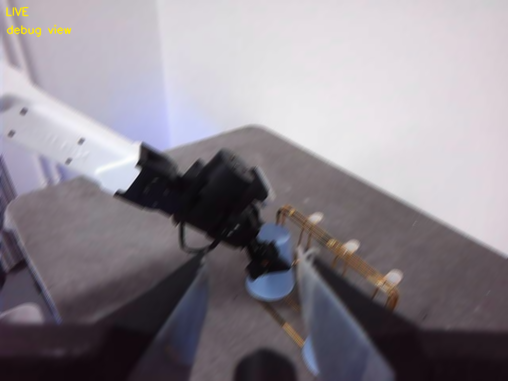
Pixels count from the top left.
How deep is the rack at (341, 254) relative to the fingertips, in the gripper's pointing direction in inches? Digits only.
13.4
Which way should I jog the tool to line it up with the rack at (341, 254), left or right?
right
